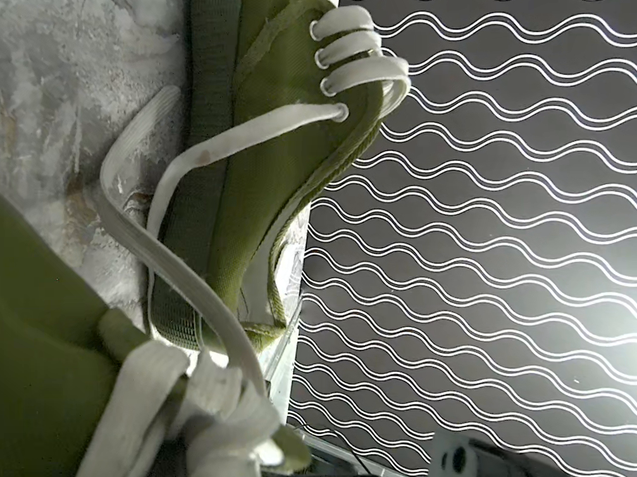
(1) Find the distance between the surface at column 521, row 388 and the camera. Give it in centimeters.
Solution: 74.9 centimeters
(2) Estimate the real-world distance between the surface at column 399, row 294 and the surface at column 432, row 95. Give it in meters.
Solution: 0.283 meters
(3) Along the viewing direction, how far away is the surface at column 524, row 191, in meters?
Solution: 0.649 meters
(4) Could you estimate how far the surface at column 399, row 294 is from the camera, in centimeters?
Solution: 73.4 centimeters
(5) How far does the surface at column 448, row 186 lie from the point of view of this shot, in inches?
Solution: 26.1 inches
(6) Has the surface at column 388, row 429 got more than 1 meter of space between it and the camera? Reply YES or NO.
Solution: NO
